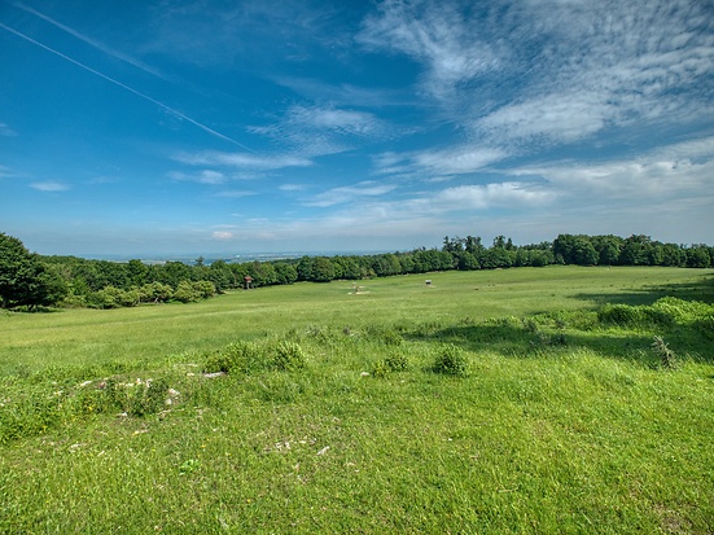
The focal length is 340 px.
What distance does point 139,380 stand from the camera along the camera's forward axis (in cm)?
1101

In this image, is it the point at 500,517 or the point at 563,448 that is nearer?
the point at 500,517

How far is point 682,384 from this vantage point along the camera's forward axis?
32.0ft

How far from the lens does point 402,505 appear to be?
17.5 ft

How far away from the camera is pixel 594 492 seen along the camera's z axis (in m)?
5.54

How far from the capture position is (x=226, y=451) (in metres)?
6.90

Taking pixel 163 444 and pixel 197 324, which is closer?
pixel 163 444

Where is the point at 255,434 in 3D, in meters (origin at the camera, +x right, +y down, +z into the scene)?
(-2.26, 3.74, 7.57)

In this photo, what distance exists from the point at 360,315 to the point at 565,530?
98.8 feet

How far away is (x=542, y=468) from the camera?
6086 millimetres

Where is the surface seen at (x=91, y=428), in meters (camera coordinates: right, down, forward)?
(-6.29, 3.82, 7.89)

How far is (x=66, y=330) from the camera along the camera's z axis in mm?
28473

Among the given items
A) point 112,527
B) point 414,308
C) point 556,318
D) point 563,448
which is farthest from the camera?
point 414,308

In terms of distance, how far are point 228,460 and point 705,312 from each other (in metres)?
25.8

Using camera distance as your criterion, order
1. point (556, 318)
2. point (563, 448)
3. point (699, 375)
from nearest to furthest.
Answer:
point (563, 448), point (699, 375), point (556, 318)

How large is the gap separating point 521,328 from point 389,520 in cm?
1696

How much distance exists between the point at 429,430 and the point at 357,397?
2.49 meters

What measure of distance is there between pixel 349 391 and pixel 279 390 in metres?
2.04

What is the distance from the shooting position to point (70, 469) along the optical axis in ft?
20.6

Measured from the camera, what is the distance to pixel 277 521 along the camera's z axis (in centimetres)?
507

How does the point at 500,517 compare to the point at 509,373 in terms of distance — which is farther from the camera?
the point at 509,373

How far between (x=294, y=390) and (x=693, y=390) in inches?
414

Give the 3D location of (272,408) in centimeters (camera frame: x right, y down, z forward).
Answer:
(-222, 372, 892)
